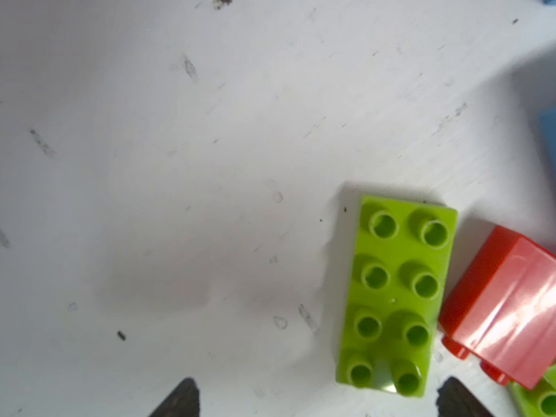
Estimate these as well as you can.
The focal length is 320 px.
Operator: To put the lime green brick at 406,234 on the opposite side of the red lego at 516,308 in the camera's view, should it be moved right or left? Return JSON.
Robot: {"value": "right"}
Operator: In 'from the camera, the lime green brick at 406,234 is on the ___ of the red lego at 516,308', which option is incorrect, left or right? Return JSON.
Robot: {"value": "right"}
